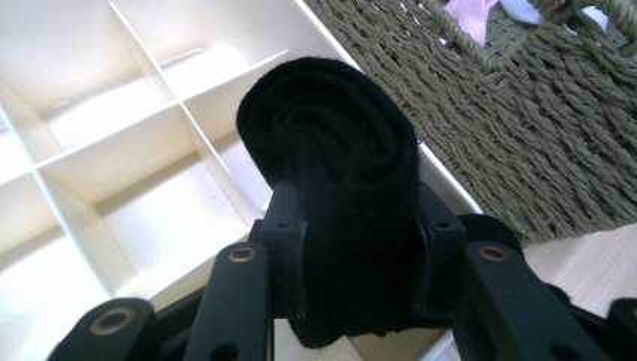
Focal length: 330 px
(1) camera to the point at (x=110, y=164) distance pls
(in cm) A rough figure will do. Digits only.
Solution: 14
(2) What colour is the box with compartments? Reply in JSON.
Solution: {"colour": "white"}
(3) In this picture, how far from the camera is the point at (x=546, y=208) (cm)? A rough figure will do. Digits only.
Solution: 17
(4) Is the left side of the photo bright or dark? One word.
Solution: Bright
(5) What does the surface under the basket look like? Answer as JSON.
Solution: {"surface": "light wood"}
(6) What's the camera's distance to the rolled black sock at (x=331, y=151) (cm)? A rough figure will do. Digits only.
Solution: 9
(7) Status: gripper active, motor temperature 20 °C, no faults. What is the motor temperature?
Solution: 20 °C
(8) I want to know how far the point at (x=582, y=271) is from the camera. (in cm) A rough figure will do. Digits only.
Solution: 21
